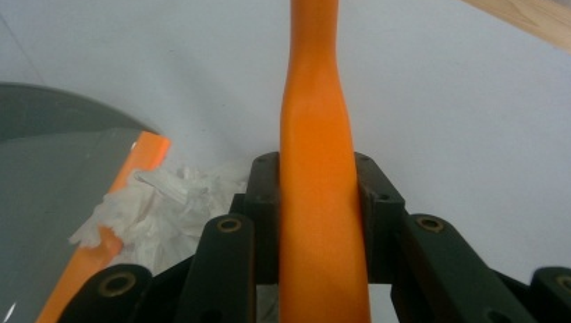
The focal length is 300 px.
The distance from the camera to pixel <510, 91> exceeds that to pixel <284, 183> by 11.7 centimetres.
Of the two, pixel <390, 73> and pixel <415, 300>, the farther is pixel <390, 73>.
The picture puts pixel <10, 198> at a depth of 16.1 centimetres.
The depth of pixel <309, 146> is 9.3 centimetres.
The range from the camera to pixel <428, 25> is 23.7 centimetres.
